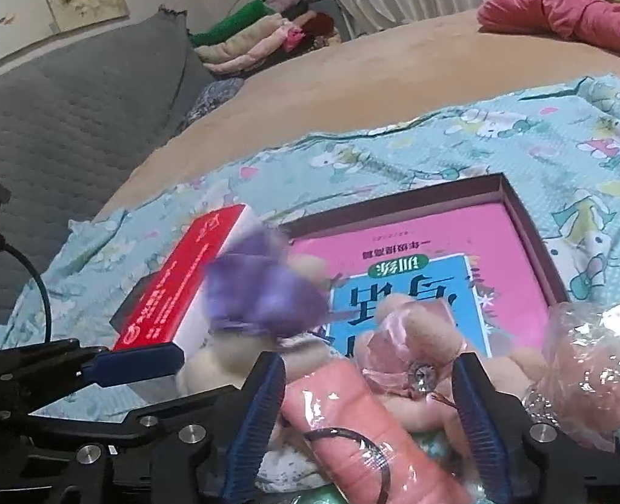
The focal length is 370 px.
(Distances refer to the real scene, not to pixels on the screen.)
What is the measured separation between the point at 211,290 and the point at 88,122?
3.935 feet

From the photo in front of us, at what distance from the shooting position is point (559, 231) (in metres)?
0.25

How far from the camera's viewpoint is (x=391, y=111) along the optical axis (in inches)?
23.74

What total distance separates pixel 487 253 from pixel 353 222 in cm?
13.3

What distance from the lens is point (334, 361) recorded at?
172mm

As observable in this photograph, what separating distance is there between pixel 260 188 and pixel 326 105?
313 mm

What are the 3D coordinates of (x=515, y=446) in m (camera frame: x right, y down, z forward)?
(0.044, 0.043, 0.065)

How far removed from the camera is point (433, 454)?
145 mm

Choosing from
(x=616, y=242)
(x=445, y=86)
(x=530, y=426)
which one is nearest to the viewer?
(x=530, y=426)

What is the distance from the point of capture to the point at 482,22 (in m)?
0.89

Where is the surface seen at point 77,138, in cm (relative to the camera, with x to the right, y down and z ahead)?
(-74.5, -35.2, 97.8)

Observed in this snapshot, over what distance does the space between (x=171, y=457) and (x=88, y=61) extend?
1497 mm

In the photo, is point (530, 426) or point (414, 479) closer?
point (530, 426)

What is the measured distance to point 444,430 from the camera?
148 millimetres

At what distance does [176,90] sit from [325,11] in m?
1.38

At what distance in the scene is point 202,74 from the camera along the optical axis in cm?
170.0

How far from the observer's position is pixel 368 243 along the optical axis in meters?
0.34

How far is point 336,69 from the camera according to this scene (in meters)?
1.07

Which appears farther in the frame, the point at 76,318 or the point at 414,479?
the point at 76,318

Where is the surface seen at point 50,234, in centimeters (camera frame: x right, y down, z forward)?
(-69.7, -5.1, 82.0)

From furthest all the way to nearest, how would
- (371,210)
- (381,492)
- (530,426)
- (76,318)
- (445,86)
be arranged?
(445,86), (76,318), (371,210), (381,492), (530,426)

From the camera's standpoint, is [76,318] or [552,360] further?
[76,318]

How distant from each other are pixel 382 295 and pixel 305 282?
137 millimetres
